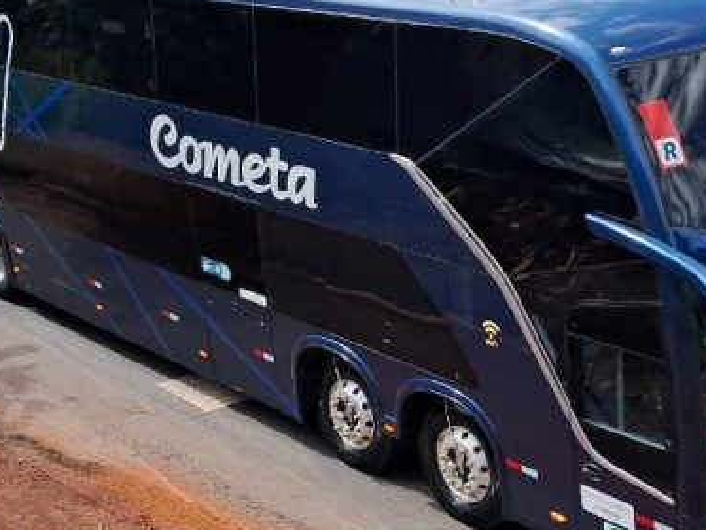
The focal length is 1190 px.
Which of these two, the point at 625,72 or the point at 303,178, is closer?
the point at 625,72

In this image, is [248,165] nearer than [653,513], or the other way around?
[653,513]

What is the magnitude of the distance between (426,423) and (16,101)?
5.94 meters

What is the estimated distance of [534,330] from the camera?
23.5ft

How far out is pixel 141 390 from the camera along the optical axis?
1106cm

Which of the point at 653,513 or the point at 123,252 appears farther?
the point at 123,252

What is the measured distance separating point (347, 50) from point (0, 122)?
547 cm

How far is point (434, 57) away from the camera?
7622 mm

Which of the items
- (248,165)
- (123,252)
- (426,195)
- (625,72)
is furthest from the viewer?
(123,252)

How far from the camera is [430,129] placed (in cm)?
766

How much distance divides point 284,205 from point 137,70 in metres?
2.27

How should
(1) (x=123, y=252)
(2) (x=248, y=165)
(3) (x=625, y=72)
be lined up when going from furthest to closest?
(1) (x=123, y=252) → (2) (x=248, y=165) → (3) (x=625, y=72)

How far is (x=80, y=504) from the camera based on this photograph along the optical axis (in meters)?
8.83

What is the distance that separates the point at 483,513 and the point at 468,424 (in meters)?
0.64

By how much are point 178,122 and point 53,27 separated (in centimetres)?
224

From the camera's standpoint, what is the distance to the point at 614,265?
6.56 meters

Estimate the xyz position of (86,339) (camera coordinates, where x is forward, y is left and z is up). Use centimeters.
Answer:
(1238, 271, -76)

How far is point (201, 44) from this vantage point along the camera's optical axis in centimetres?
959

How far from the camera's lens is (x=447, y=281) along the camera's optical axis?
773cm

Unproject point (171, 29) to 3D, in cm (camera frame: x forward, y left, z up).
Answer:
(990, 150, 195)

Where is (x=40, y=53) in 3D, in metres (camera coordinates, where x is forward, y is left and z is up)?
(11.56, 2.99, 2.03)

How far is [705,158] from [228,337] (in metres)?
4.89

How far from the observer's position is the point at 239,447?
984cm
